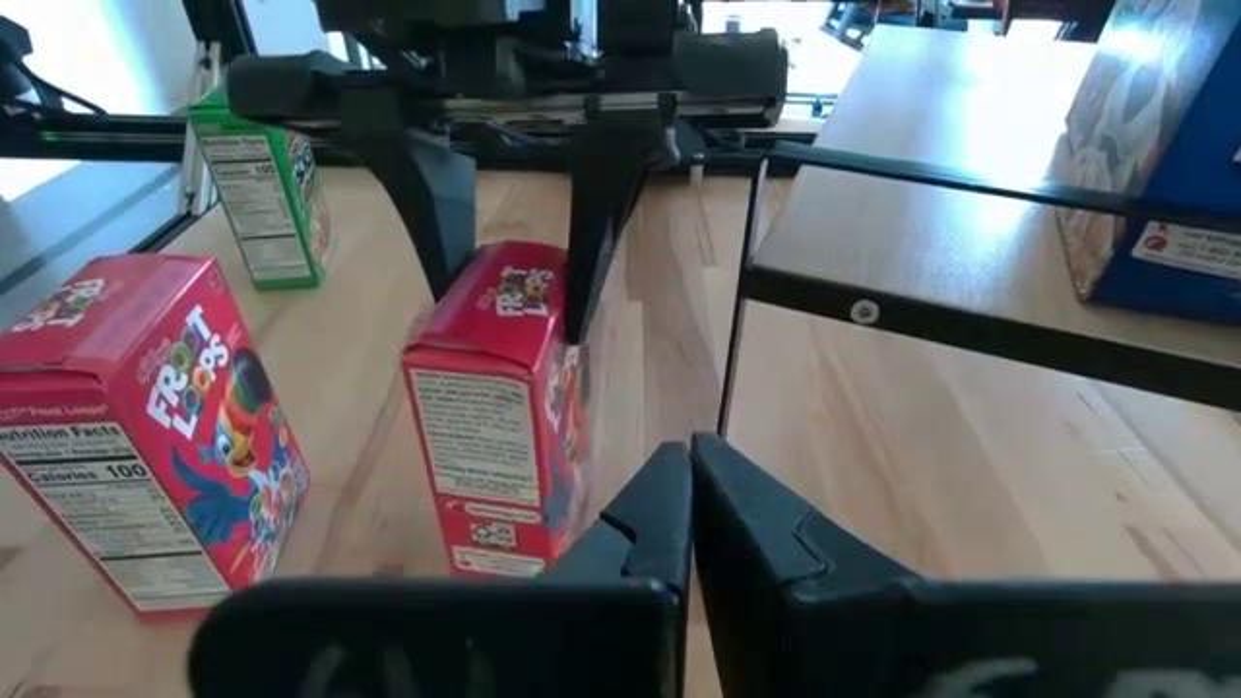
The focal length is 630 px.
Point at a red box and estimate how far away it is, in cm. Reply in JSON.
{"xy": [148, 446], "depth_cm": 19.0}
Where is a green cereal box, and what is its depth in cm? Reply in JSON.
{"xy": [260, 156], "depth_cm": 37.3}
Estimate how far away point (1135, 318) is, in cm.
16.2
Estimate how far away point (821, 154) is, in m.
0.16
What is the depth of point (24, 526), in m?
0.27
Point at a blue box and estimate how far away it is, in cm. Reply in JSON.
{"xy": [1152, 136], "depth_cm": 15.3}
